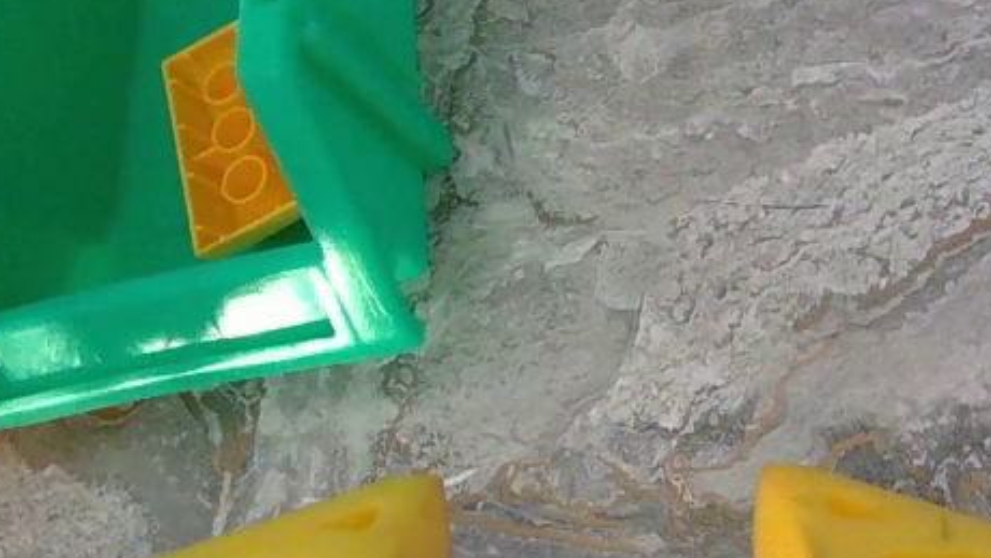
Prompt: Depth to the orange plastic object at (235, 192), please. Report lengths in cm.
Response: 21.1 cm

